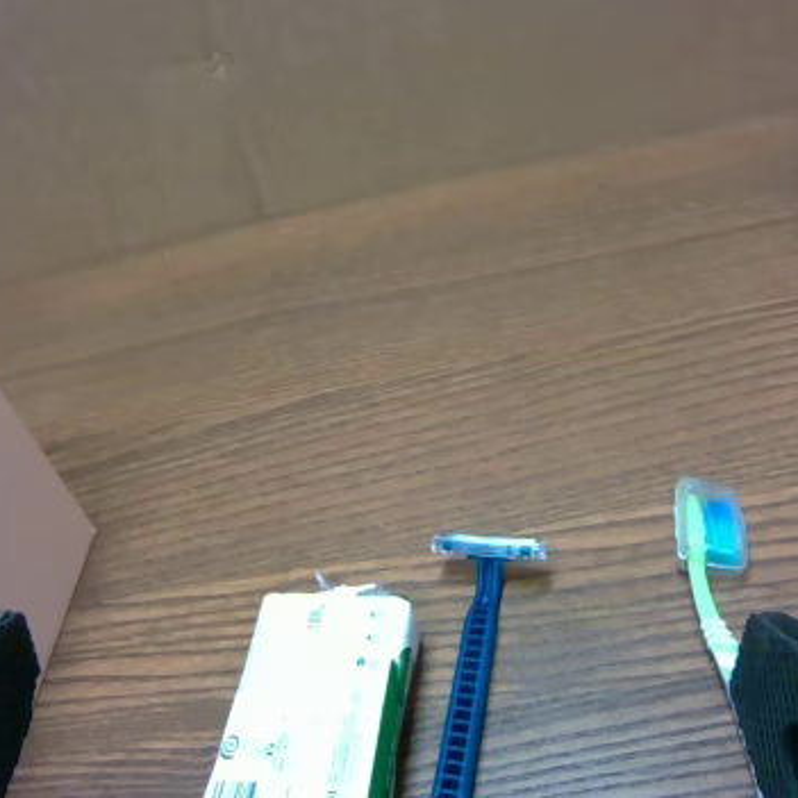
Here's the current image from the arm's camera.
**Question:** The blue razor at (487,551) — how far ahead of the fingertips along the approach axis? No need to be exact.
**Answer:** Still 0.16 m.

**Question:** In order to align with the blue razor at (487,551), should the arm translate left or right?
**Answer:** I'm going with right.

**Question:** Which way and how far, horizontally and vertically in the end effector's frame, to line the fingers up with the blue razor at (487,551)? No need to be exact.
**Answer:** Move the gripper 0.04 m to the right and 0.11 m down.

